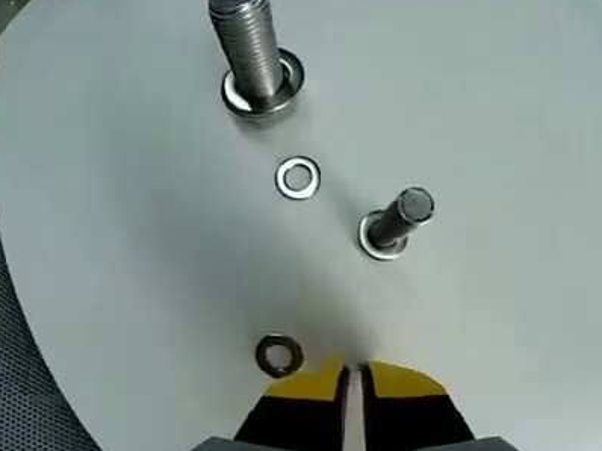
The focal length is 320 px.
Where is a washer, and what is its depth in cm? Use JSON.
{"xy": [298, 194], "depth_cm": 14.8}
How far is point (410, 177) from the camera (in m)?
0.152
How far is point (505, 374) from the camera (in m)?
0.138
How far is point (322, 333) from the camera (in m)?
0.138
